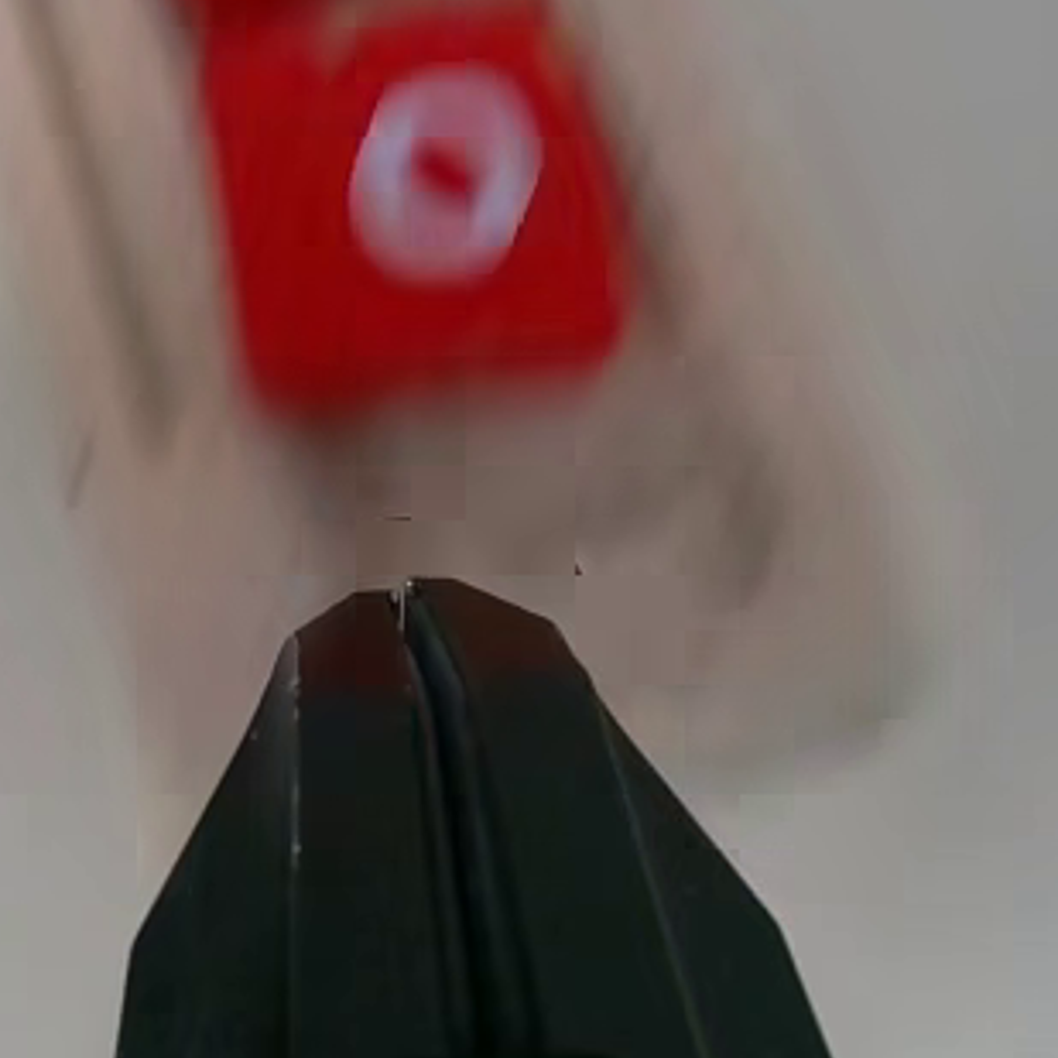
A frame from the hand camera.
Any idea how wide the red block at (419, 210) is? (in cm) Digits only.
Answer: 3.3
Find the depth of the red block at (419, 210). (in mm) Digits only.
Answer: 116
